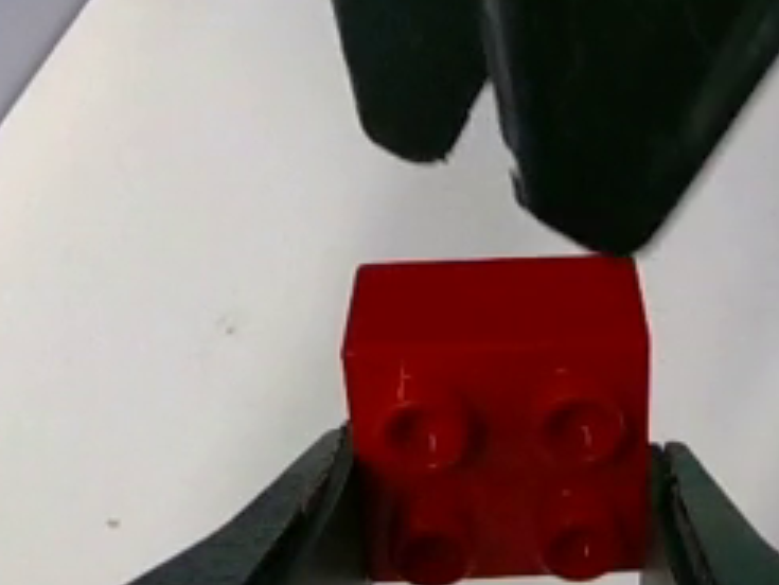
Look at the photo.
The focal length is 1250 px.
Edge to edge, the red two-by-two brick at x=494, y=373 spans 3.1 cm.
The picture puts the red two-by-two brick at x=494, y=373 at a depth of 12.7 cm.
